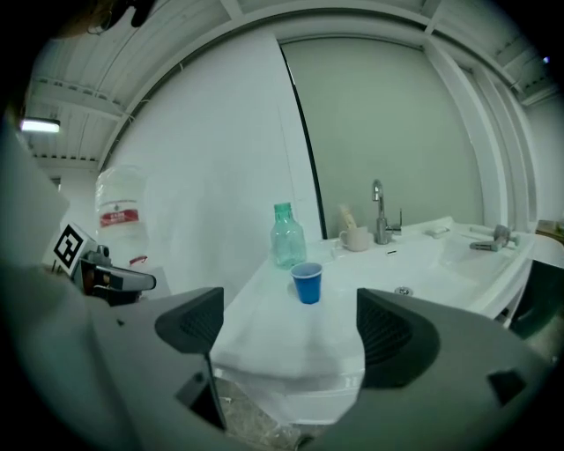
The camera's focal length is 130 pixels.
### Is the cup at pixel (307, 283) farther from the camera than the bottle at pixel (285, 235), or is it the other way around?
bottle

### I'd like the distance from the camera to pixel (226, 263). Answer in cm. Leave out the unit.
71.3

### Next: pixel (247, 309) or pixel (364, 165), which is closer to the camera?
pixel (247, 309)

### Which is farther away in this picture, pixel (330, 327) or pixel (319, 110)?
pixel (319, 110)

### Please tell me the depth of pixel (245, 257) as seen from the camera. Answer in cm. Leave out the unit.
68.1

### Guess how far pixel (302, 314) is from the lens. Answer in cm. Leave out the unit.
23.6

